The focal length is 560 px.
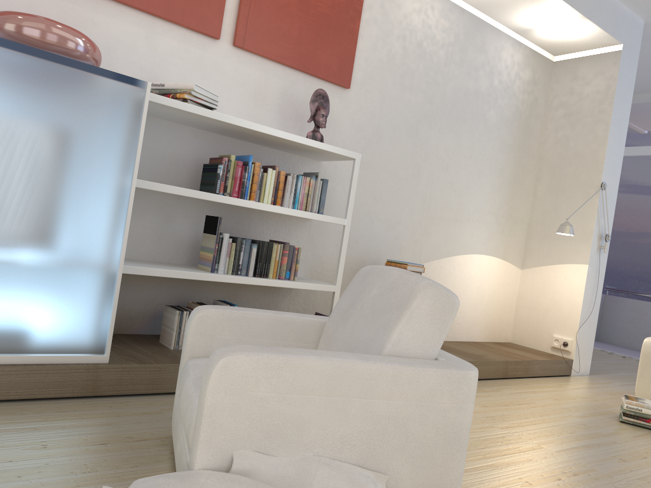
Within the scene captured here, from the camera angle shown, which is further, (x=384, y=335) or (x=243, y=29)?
(x=243, y=29)

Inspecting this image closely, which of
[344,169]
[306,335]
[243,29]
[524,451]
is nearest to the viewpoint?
[306,335]

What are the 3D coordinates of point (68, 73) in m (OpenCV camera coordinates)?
(-1.16, -0.77, 2.54)

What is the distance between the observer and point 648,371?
14.3ft

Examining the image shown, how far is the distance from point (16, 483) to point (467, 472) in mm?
1784

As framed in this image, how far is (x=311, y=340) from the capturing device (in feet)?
8.08

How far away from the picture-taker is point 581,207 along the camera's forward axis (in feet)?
18.2

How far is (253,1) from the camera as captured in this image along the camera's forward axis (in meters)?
3.76

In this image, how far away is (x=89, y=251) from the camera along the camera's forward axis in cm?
267

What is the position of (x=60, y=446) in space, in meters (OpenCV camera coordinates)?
(-1.00, 0.77, 2.13)

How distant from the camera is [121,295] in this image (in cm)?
346

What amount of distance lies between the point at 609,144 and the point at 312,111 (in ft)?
10.6

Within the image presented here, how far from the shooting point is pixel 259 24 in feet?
12.5

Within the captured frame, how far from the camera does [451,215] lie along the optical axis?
17.1 feet

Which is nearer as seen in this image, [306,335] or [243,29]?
[306,335]

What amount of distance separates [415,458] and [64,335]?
5.75ft

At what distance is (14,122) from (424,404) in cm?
205

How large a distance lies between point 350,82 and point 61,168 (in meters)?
2.41

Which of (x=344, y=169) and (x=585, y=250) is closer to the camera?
(x=344, y=169)

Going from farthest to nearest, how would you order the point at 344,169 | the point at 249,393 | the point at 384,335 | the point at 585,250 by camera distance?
1. the point at 585,250
2. the point at 344,169
3. the point at 384,335
4. the point at 249,393

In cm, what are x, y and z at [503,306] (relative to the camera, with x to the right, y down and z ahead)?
(184, 65, 585)

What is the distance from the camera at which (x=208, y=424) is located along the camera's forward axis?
1566 millimetres

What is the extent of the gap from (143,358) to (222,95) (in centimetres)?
178
